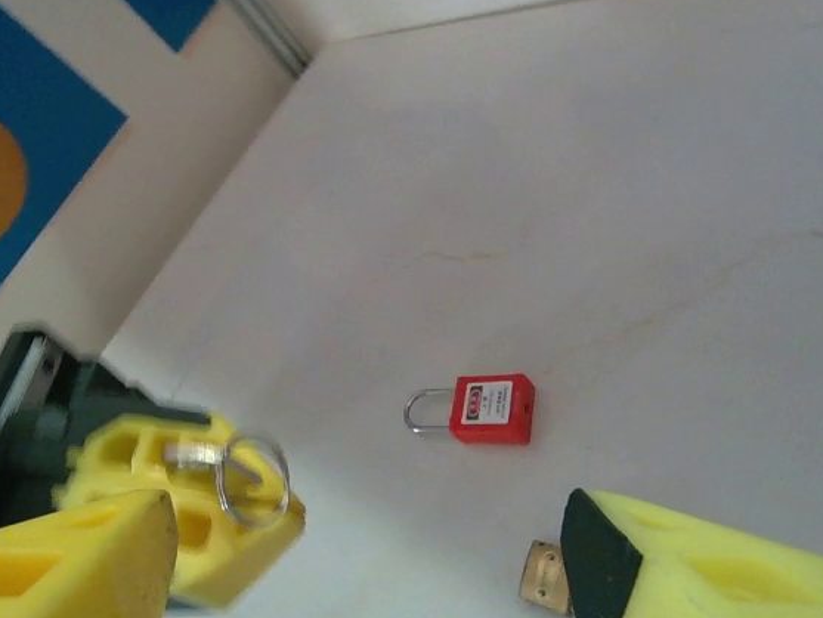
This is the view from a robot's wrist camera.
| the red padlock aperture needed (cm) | 4.0 |
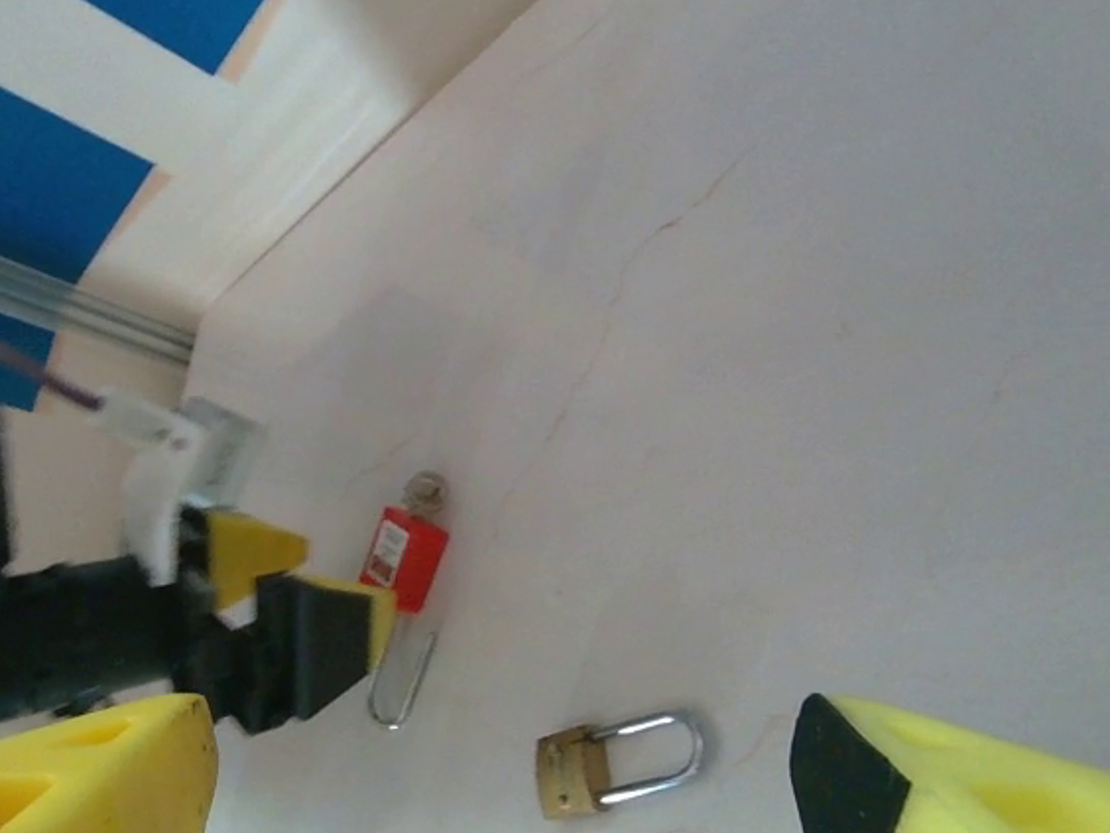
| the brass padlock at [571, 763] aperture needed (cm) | 2.5 |
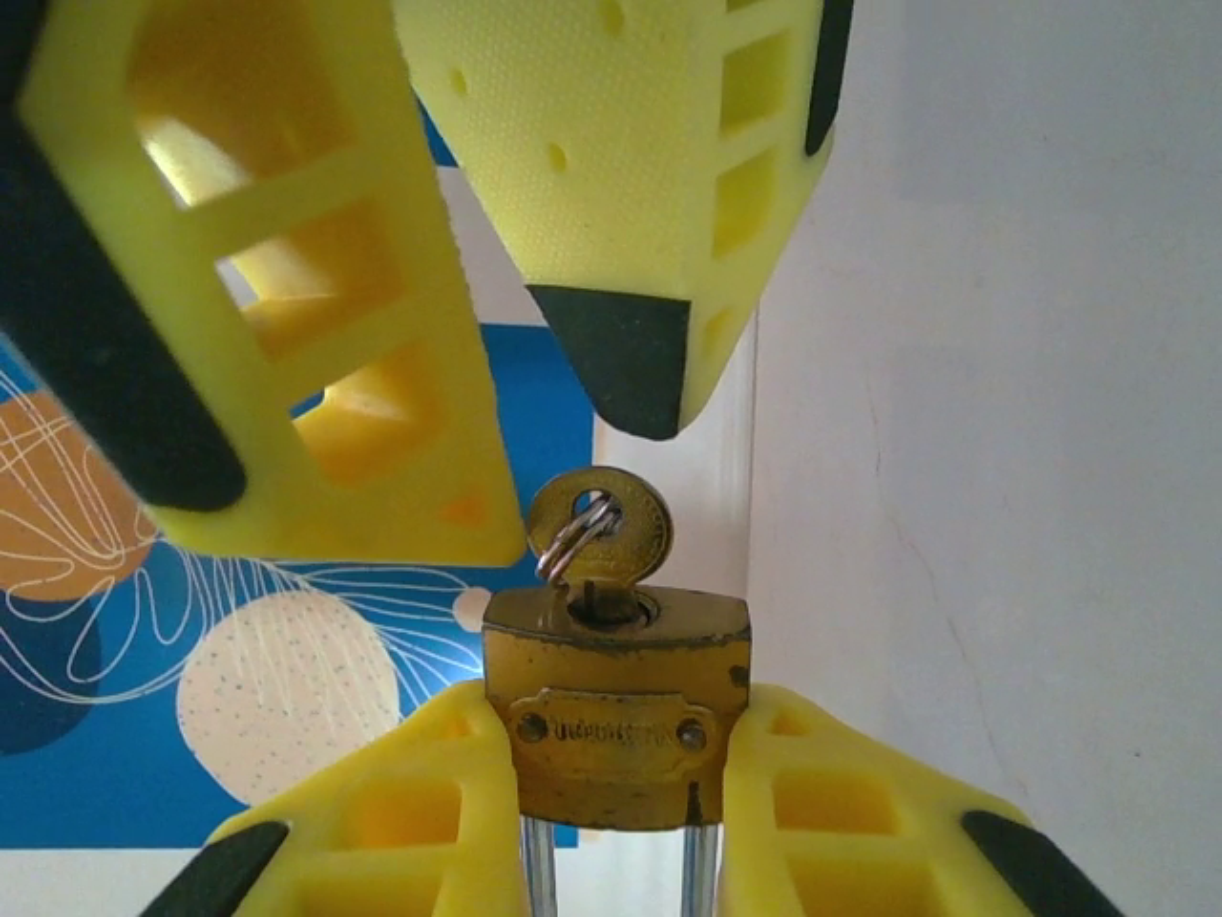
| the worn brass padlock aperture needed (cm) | 2.8 |
